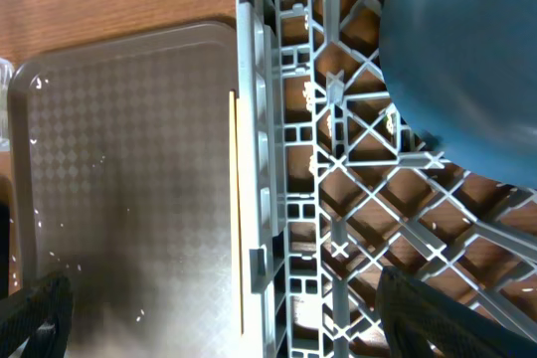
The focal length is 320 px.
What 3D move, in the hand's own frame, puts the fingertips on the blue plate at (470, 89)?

Right 128 millimetres, up 43 millimetres, forward 102 millimetres

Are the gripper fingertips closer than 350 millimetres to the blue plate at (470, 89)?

Yes

